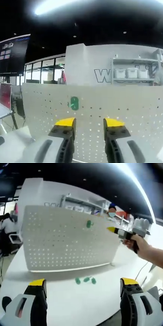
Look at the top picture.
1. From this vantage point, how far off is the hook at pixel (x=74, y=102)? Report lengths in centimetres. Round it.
23cm
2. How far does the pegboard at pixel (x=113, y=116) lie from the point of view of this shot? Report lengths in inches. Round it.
8in
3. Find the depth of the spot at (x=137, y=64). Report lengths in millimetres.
2111mm
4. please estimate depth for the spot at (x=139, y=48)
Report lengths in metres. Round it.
2.12m
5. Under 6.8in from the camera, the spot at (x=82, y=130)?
no
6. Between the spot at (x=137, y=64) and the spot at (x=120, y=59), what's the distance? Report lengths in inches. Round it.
32in
